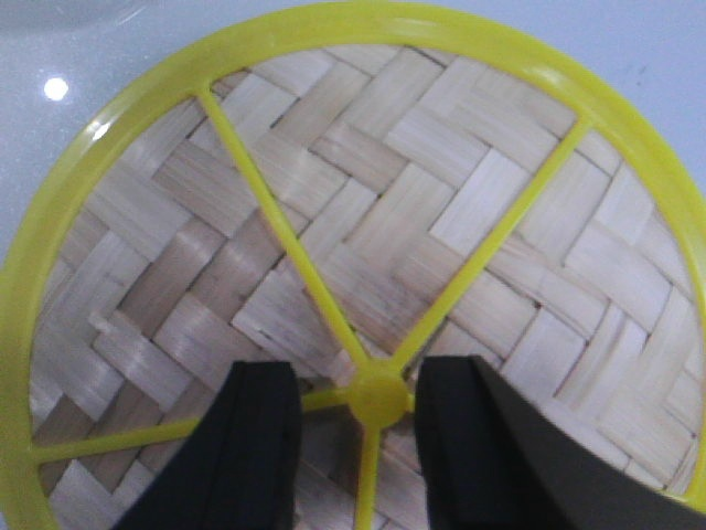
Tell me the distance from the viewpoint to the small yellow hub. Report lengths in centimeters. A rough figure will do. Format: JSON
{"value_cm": 13}
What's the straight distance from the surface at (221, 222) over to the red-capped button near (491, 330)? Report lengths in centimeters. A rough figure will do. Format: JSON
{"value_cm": null}
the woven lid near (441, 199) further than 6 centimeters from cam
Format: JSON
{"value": true}
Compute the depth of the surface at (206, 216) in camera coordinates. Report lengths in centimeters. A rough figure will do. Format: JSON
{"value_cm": 15}
